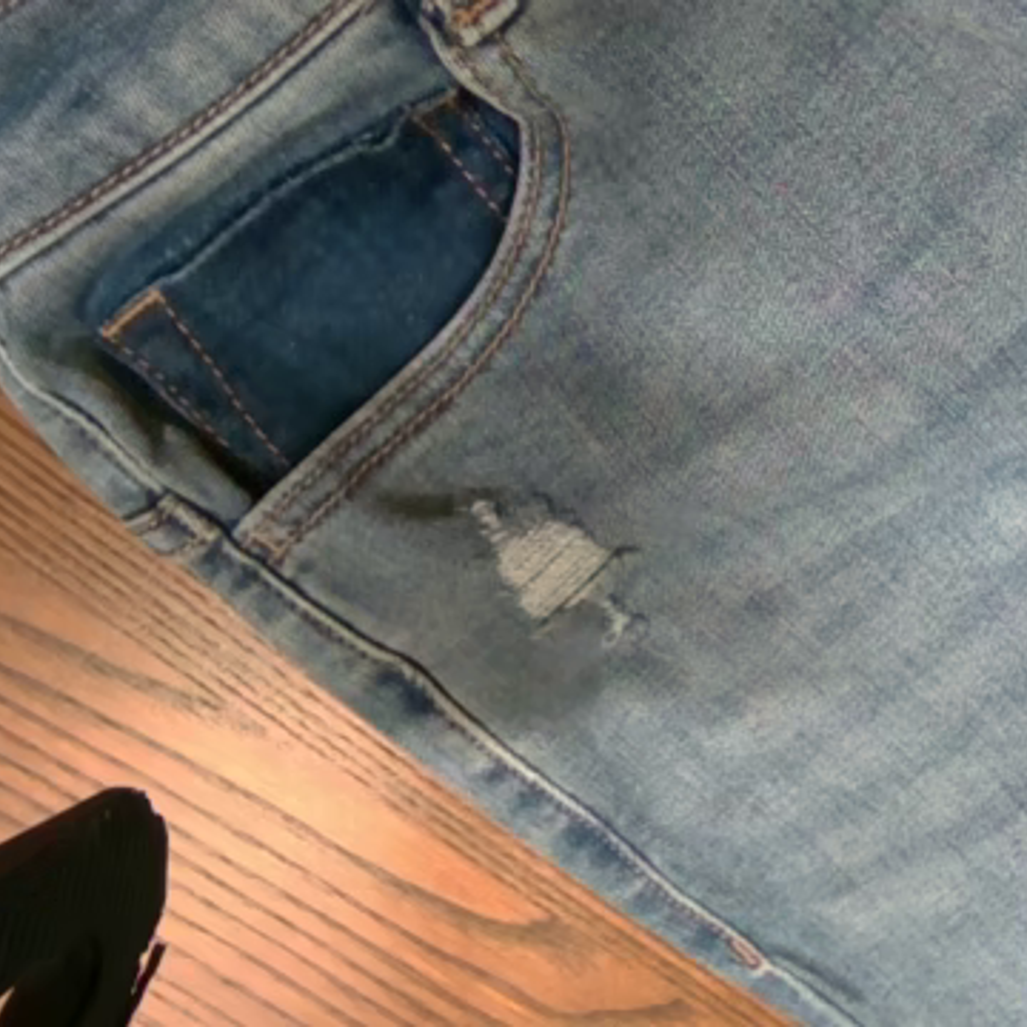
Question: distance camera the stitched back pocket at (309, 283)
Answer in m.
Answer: About 0.167 m.

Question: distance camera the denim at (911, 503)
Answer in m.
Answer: About 0.183 m.

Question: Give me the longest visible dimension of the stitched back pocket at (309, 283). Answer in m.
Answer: About 0.080 m.

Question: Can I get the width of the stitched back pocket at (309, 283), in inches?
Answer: About 1.5 in.

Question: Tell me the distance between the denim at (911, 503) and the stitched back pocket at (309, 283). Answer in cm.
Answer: About 12.2 cm.

